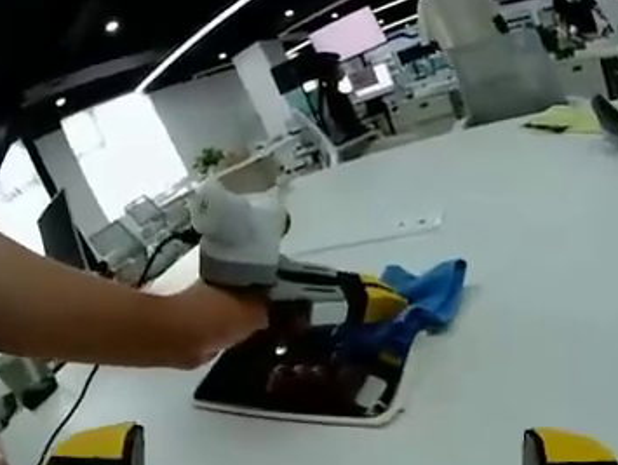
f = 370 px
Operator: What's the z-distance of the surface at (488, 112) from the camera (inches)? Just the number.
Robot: 54.8
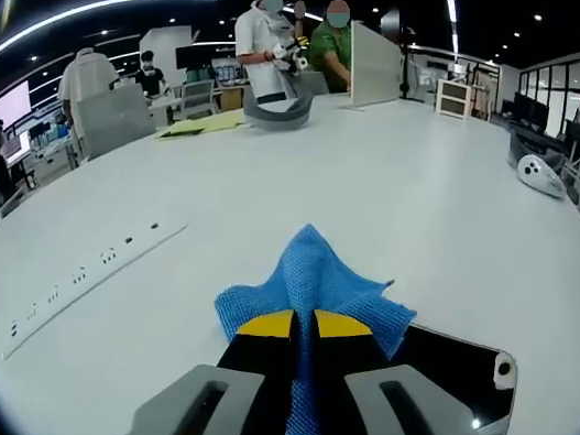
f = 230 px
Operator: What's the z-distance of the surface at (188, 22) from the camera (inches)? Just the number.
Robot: 158.8
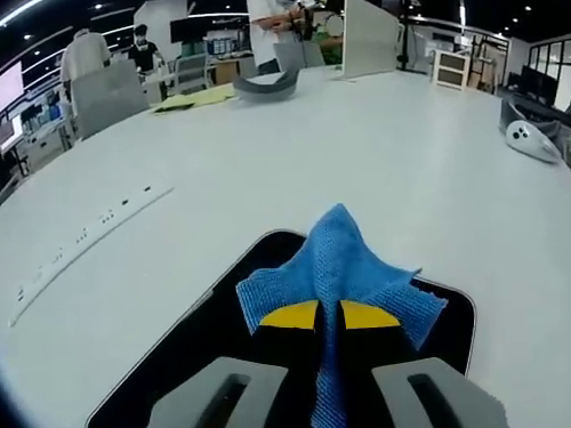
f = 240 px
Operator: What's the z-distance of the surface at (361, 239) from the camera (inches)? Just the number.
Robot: 5.8
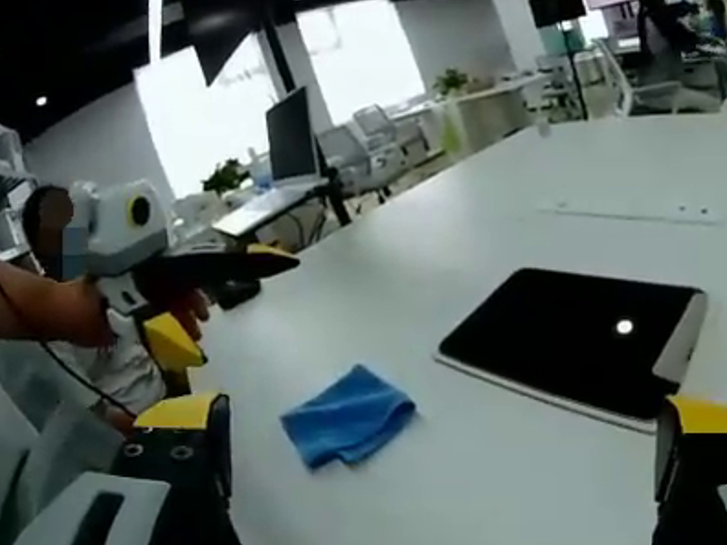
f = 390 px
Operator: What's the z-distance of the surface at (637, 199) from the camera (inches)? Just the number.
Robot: 17.6
